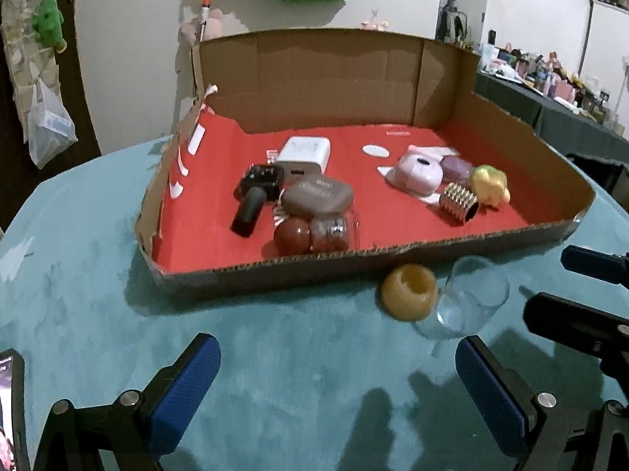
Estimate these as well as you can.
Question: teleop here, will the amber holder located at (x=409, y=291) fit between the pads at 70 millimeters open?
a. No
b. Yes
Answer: b. Yes

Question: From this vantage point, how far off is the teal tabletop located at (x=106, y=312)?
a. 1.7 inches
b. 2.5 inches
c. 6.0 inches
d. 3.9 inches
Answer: c. 6.0 inches

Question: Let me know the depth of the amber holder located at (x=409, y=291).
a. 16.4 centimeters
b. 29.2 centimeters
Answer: a. 16.4 centimeters

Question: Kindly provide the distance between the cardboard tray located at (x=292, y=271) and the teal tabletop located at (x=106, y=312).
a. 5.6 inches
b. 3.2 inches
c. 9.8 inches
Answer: a. 5.6 inches

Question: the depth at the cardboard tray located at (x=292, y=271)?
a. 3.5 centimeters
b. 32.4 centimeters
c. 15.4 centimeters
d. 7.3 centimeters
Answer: c. 15.4 centimeters

